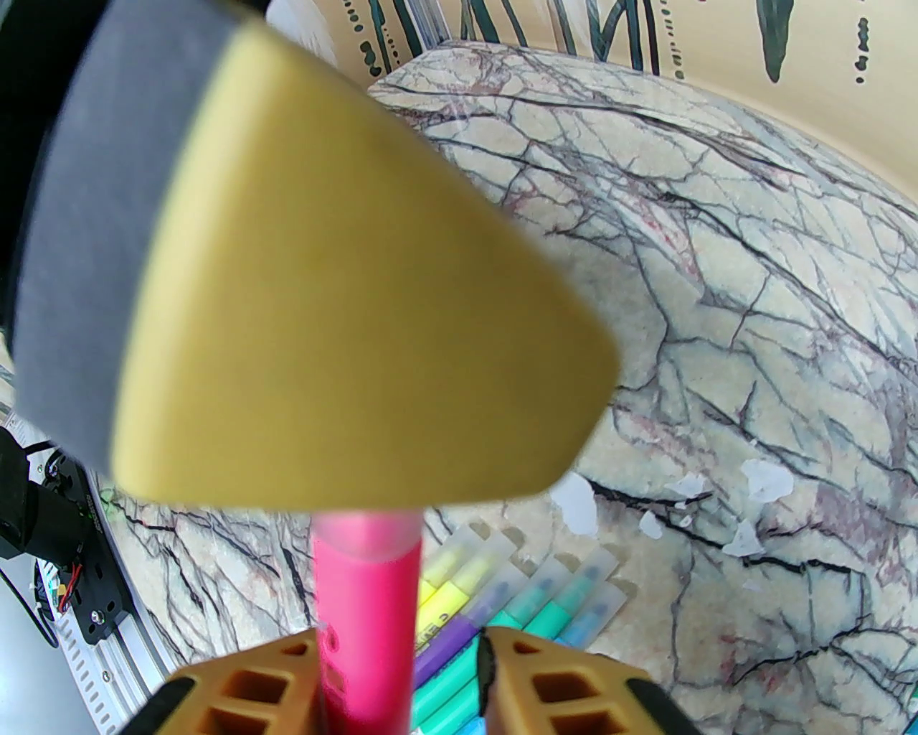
### I need to center on the yellow pen at (447, 601). Shift left or right?
Right.

### How far in the gripper's pointing direction does the green pen at (553, 575) lie beyond the fingertips?
3.3 in.

### Is the pink pen at (361, 670) positioned less than 3 in from the arm's fingertips?
Yes.

### How much does the wrist need to advance for the fingertips to be even with the yellow pen at (447, 601)?
3.3 in.

### Gripper needs to go left or right to reach the green pen at (553, 575)?
Right.

